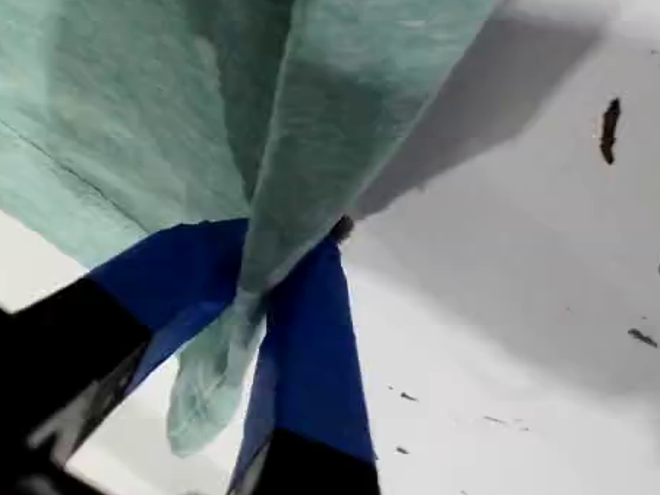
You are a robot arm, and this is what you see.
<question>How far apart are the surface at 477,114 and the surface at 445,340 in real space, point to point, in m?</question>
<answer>0.054 m.</answer>
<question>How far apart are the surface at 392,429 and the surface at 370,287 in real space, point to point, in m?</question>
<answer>0.047 m.</answer>
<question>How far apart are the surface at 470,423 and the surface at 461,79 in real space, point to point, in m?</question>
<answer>0.087 m.</answer>
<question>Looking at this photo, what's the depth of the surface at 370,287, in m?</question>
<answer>0.153 m.</answer>
